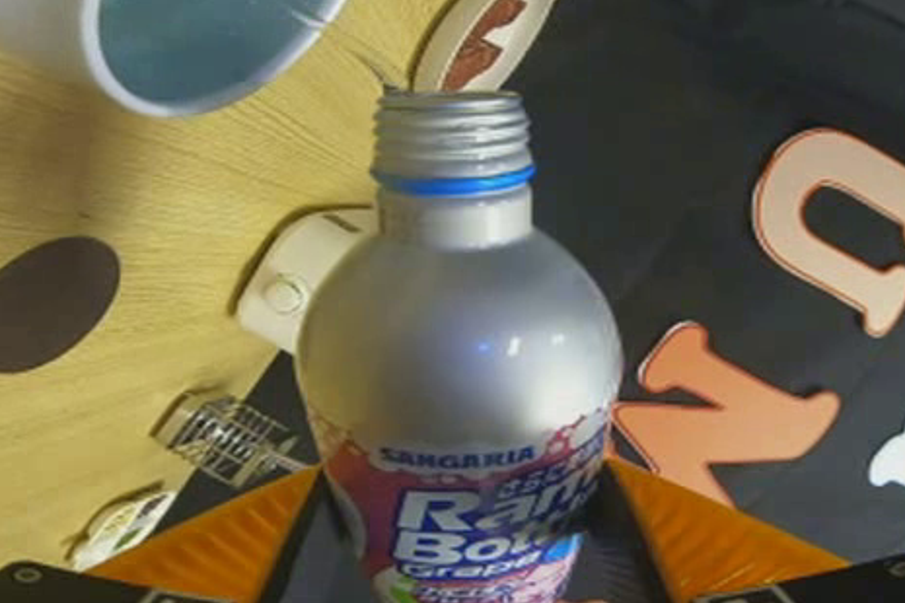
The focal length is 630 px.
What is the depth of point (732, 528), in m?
0.102
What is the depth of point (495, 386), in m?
0.102
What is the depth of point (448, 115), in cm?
10.0
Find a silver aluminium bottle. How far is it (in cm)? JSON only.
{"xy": [462, 358], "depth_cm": 10.1}
